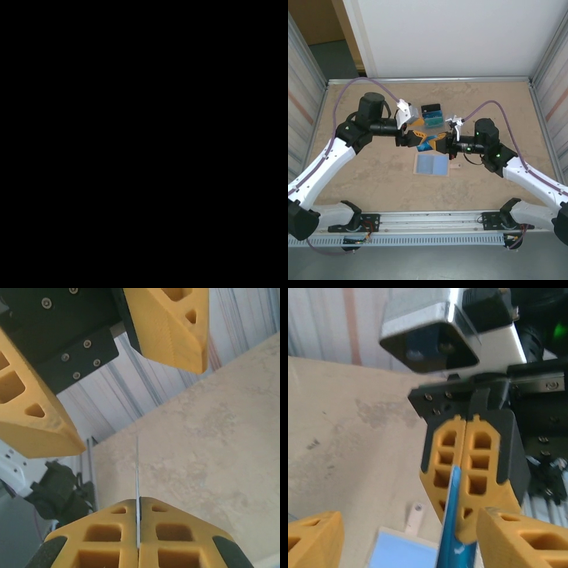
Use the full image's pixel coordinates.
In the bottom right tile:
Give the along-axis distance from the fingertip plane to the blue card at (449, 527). 0.6 in
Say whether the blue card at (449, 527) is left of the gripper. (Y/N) N
